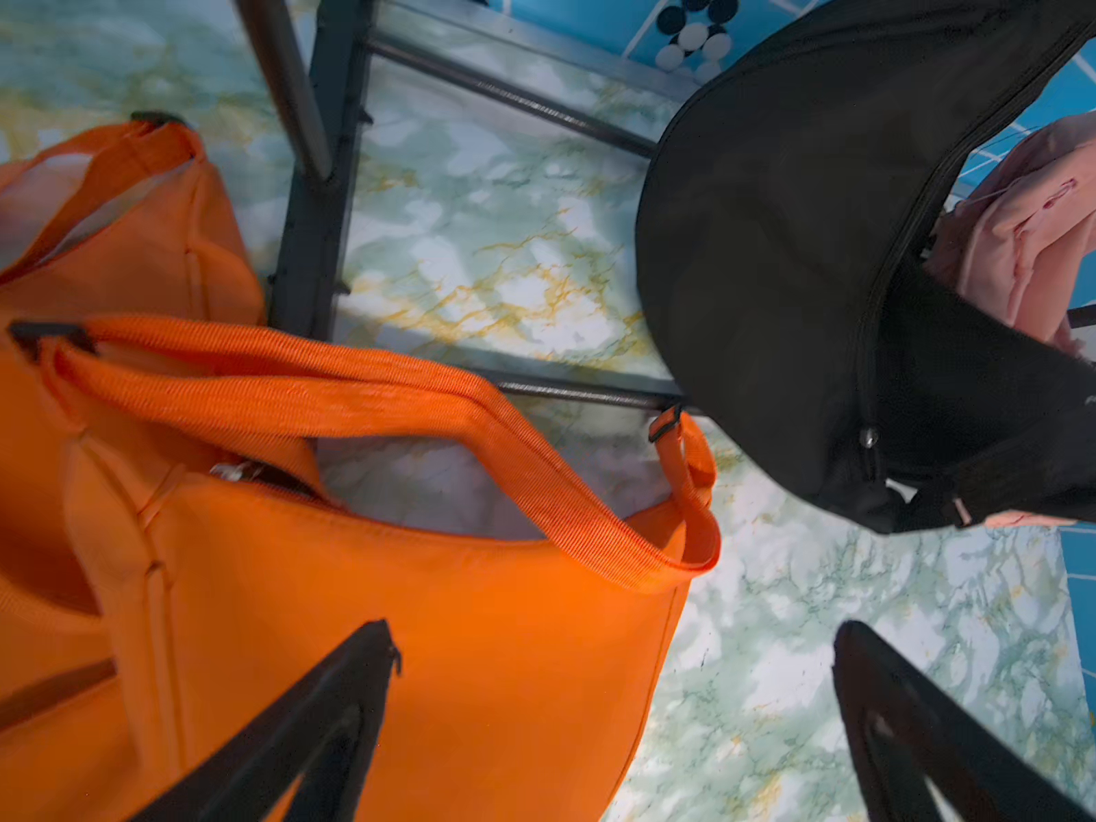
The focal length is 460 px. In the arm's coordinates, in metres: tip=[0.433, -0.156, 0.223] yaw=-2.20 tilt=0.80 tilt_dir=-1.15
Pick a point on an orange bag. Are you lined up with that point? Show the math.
Orange bag: pixel (100, 227)
Spot straight below the gripper: (473, 558)
Error right in the image ~ -0.171 m
Error up in the image ~ 0.145 m
Image right, in the arm's axes = (cos(yaw), sin(yaw)) = (cos(-2.20), sin(-2.20)) = (-0.589, -0.808)
Image up, in the arm's axes = (-sin(yaw), cos(yaw)) = (0.808, -0.589)
Move = error right * image right + error up * image up = -0.171 * (-0.589, -0.808) + 0.145 * (0.808, -0.589) = (0.218, 0.053) m
Goal = tip + move = (0.433, -0.156) + (0.218, 0.053) = (0.651, -0.103) m
Distance to move = sqrt(0.218**2 + 0.053**2) = 0.224 m
Lined up (within 0.02 m)? 0.224 >= 0.02, so no
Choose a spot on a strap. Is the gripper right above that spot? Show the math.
Strap: pixel (292, 386)
Spot straight below the gripper: (473, 558)
Error right in the image ~ -0.082 m
Error up in the image ~ 0.073 m
Image right, in the arm's axes = (cos(yaw), sin(yaw)) = (cos(-2.20), sin(-2.20)) = (-0.589, -0.808)
Image up, in the arm's axes = (-sin(yaw), cos(yaw)) = (0.808, -0.589)
Move = error right * image right + error up * image up = -0.082 * (-0.589, -0.808) + 0.073 * (0.808, -0.589) = (0.107, 0.023) m
Goal = tip + move = (0.433, -0.156) + (0.107, 0.023) = (0.540, -0.133) m
Distance to move = sqrt(0.107**2 + 0.023**2) = 0.109 m
Lined up (within 0.02 m)? 0.109 >= 0.02, so no
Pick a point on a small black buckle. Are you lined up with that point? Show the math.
Small black buckle: pixel (72, 332)
Spot straight below the gripper: (473, 558)
Error right in the image ~ -0.147 m
Error up in the image ~ 0.083 m
Image right, in the arm's axes = (cos(yaw), sin(yaw)) = (cos(-2.20), sin(-2.20)) = (-0.589, -0.808)
Image up, in the arm's axes = (-sin(yaw), cos(yaw)) = (0.808, -0.589)
Move = error right * image right + error up * image up = -0.147 * (-0.589, -0.808) + 0.083 * (0.808, -0.589) = (0.154, 0.070) m
Goal = tip + move = (0.433, -0.156) + (0.154, 0.070) = (0.587, -0.086) m
Distance to move = sqrt(0.154**2 + 0.070**2) = 0.169 m
Lined up (within 0.02 m)? 0.169 >= 0.02, so no
